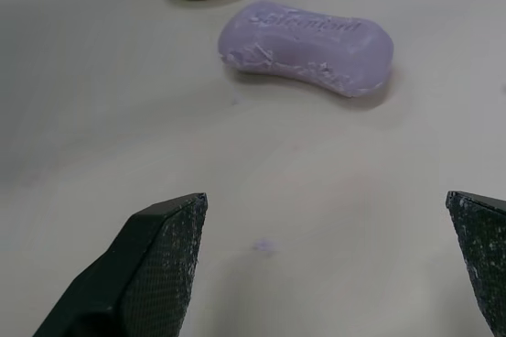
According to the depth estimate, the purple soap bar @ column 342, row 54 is 15.5 cm from the camera.
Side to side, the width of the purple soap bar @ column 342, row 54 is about 3.2 cm.
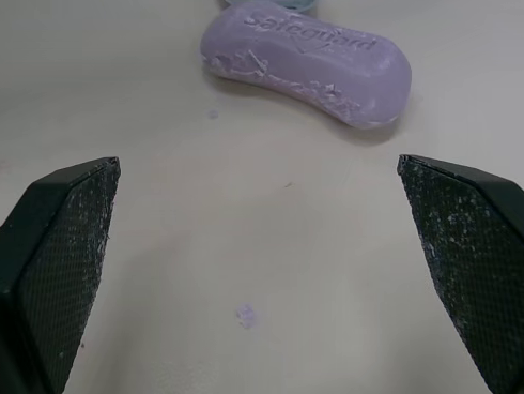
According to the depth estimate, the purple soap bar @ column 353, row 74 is 15.5 cm from the camera.
